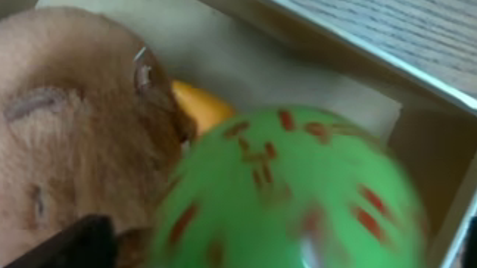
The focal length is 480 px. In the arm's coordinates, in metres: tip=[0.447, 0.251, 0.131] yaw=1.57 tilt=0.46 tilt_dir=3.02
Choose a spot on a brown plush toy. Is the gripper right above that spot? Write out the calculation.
Brown plush toy: pixel (41, 130)
Going straight down, the gripper lands at: (265, 148)
Error right in the image ≈ -0.065 m
Error up in the image ≈ 0.018 m
Image right, in the arm's axes = (cos(yaw), sin(yaw)) = (cos(1.57), sin(1.57)) = (0.001, 1.000)
Image up, in the arm's axes = (-sin(yaw), cos(yaw)) = (-1.000, 0.001)
Move = error right × image right + error up × image up = -0.065 × (0.001, 1.000) + 0.018 × (-1.000, 0.001) = (-0.018, -0.065) m
New position = tip + move = (0.447, 0.251) + (-0.018, -0.065) = (0.429, 0.186) m
Distance to move = √((-0.018)² + (-0.065)²) = 0.067 m
Lined up (within 0.02 m)? 0.067 ≥ 0.02, so no
